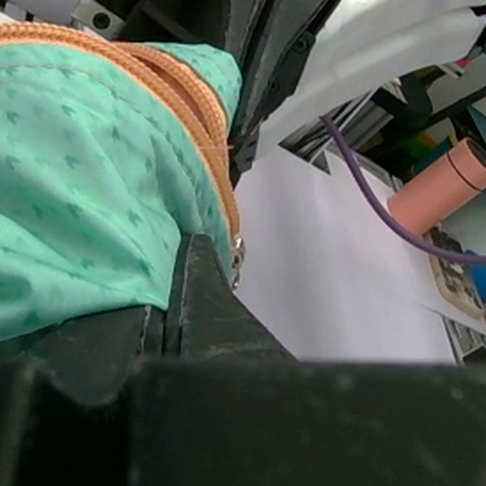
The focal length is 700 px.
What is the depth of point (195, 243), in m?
0.13
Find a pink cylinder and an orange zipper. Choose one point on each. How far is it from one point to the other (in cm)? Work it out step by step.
Pink cylinder: at (463, 171), depth ~ 86.3 cm
Orange zipper: at (204, 109), depth ~ 15.9 cm
Difference in the image plane ~ 32.2 cm
Depth difference = 86.3 - 15.9 = 70.4 cm
Total distance = sqrt(difference in the image plane**2 + depth difference**2) = sqrt(32.2**2 + 70.4**2) = 77.4 cm
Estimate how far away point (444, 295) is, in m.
0.85
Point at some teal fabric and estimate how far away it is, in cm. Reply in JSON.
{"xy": [23, 197], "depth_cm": 11.1}
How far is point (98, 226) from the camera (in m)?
0.11
